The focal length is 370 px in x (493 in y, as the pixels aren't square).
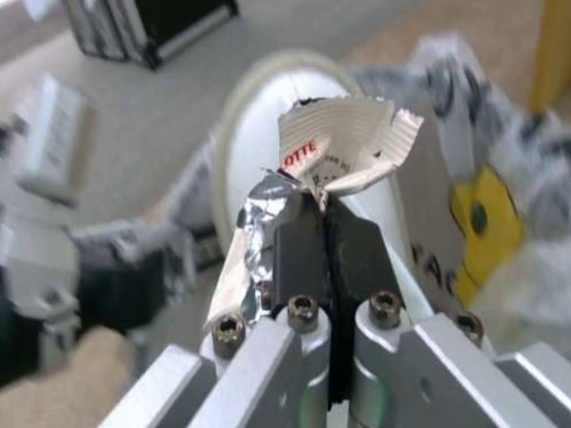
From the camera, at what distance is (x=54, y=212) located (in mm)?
137

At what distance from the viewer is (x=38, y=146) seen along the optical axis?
5.14 inches

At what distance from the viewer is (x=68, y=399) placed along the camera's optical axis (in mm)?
616

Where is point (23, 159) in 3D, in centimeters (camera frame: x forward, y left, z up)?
(13.0, 9.3, 1.5)

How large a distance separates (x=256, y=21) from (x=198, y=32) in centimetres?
25.2

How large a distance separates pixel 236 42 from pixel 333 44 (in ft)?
1.421

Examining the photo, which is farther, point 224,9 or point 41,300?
point 224,9

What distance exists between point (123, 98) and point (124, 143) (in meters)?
0.307

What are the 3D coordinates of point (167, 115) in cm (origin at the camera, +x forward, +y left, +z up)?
(119.3, 38.5, 24.1)

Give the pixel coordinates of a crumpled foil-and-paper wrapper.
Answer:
[334, 149]

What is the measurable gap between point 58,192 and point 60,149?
0.48 inches

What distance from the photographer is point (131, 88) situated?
4.690 ft

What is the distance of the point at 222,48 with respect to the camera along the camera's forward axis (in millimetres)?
1452

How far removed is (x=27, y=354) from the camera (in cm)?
12.3

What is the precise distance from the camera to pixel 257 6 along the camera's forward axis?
5.494ft

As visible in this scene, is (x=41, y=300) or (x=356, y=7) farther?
(x=356, y=7)

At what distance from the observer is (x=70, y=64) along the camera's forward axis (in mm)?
1863

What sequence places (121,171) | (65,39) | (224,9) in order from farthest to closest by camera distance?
(65,39) > (224,9) > (121,171)
